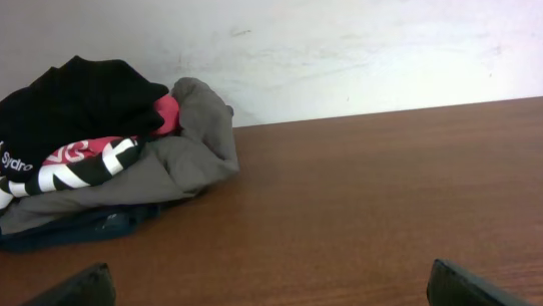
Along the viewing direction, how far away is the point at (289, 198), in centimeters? 41.6
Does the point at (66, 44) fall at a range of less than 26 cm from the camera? no
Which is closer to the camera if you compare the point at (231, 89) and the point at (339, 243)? point at (339, 243)
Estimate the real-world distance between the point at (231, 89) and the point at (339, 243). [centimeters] 36.5
